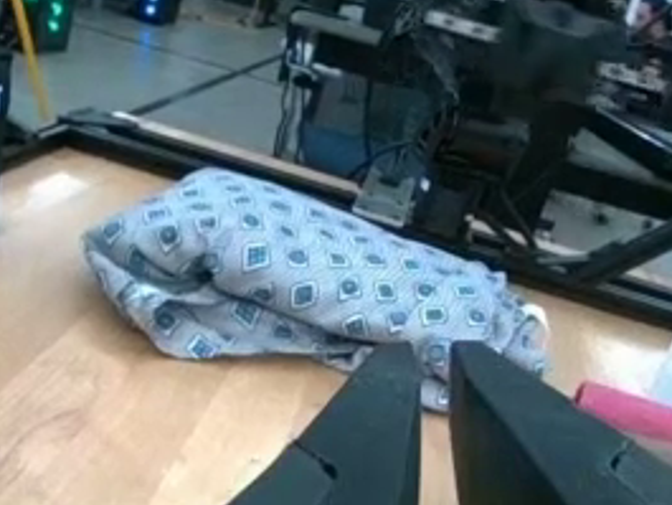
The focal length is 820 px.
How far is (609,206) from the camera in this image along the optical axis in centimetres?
116.8

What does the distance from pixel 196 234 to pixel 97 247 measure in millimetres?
67

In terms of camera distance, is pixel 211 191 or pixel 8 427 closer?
pixel 8 427

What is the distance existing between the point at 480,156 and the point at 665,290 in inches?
9.35

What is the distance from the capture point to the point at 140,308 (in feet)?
1.587

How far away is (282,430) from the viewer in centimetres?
44.2

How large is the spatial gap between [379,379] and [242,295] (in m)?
0.425

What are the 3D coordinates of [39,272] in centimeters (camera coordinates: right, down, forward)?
(-19.1, 1.3, 53.6)

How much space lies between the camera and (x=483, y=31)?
56.4 cm

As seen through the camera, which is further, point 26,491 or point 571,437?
point 26,491

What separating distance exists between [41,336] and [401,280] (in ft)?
0.732

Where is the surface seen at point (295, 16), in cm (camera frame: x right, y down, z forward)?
(-5.8, -34.2, 118.1)

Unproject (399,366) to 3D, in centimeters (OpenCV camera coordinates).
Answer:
(0.7, 1.3, 9.7)

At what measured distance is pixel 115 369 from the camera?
0.454 meters

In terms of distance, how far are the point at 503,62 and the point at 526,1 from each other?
46mm

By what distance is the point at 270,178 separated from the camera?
81.8 centimetres

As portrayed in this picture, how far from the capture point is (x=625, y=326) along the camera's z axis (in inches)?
28.80

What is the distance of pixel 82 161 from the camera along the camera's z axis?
757 millimetres

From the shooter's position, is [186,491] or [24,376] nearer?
[186,491]

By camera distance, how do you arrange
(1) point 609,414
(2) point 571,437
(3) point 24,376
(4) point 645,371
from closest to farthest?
(2) point 571,437 → (3) point 24,376 → (1) point 609,414 → (4) point 645,371

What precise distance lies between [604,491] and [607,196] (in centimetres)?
114.0

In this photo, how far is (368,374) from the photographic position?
0.311ft

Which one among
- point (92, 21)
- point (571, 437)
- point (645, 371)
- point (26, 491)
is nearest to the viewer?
point (571, 437)
